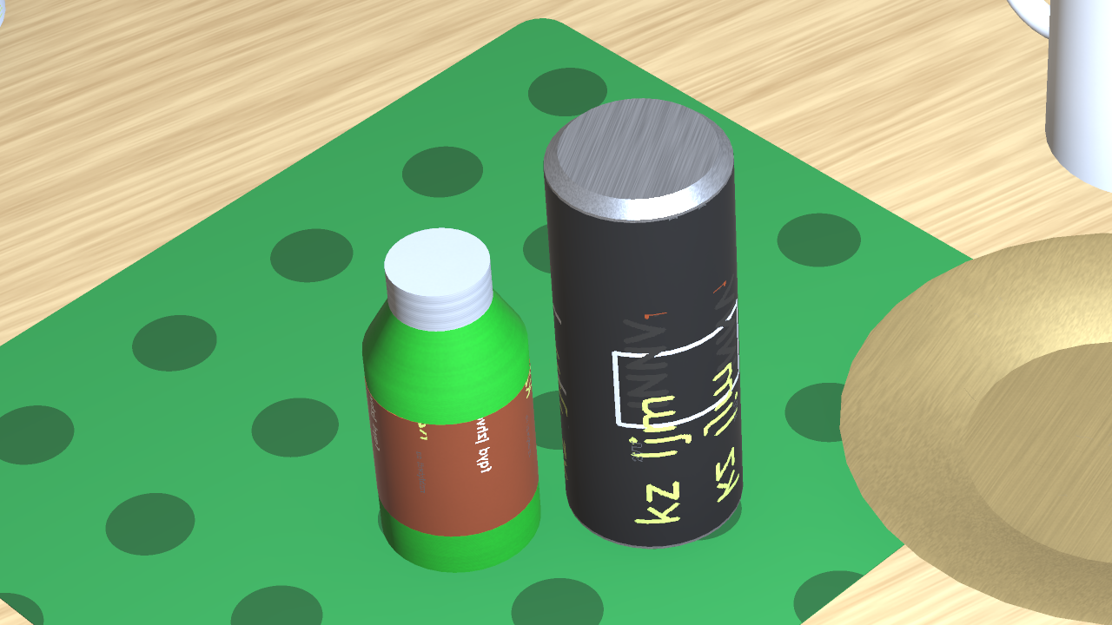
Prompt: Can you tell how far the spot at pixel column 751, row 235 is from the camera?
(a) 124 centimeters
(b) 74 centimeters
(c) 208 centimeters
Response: (a) 124 centimeters

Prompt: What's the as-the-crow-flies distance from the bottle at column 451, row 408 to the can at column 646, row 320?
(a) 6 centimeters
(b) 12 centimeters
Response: (a) 6 centimeters

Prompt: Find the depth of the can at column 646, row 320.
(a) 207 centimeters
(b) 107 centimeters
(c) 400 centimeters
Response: (b) 107 centimeters

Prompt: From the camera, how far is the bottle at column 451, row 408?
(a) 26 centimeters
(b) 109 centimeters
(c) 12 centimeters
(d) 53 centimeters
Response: (b) 109 centimeters

